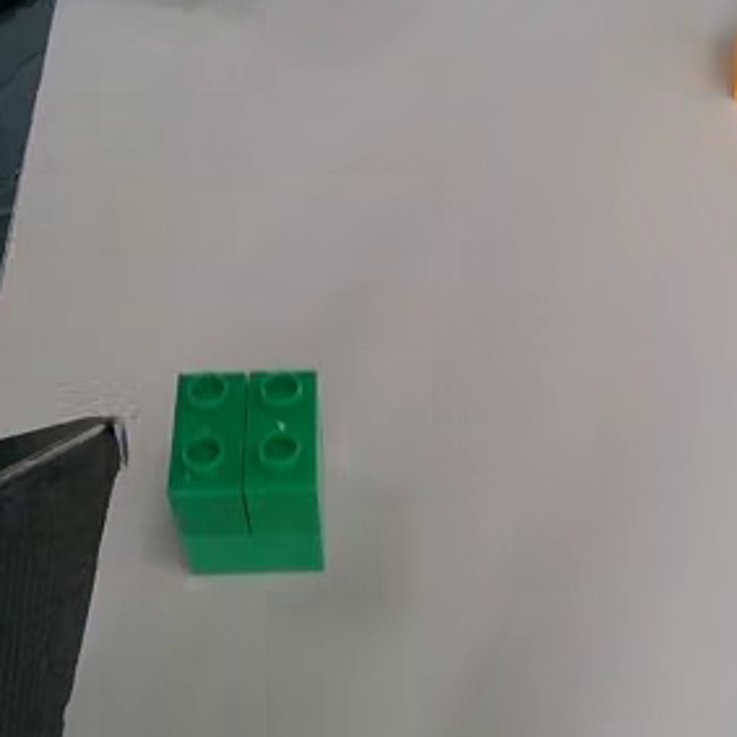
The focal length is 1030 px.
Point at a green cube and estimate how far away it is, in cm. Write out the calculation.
Pixel: (285, 433)
Opposite edges: (279, 373), (283, 530)
Size in pixels = √((283 - 279)² + (530 - 373)²) = 157 px
Actual size ≈ 3.3 cm
Distance = focal length · actual size / size in pixels = 1030 · 3.3 / 157 = 21.6 cm
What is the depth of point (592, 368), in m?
0.27
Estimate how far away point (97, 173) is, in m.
0.32
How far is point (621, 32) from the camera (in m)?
0.36
